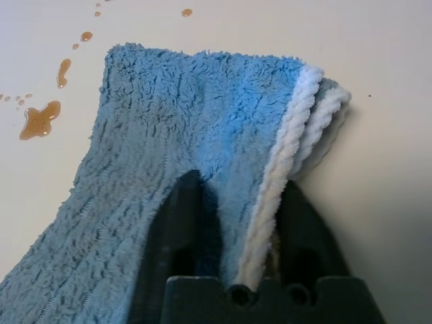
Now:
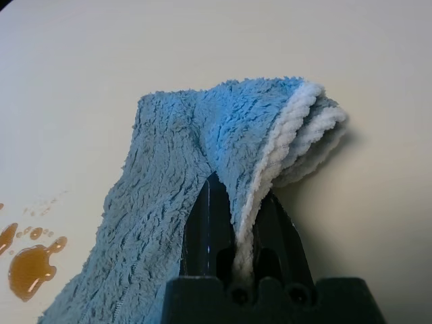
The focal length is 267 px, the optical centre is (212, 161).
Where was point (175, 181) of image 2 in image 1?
moved
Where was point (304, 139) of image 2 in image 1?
moved
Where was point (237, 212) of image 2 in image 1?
moved
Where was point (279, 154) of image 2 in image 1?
moved
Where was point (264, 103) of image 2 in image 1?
moved
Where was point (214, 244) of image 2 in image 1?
on the gripper
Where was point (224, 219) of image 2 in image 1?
on the gripper
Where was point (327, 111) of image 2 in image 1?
moved
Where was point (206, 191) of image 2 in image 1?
on the gripper
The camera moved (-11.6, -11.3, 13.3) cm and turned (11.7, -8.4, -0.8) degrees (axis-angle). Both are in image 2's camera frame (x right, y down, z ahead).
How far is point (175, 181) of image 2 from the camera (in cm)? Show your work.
Same point in image 1: it moved, so can't triangulate
Estimated depth ≈ 12.0 cm
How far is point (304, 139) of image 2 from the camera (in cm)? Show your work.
Same point in image 1: it moved, so can't triangulate
Estimated depth ≈ 10.2 cm
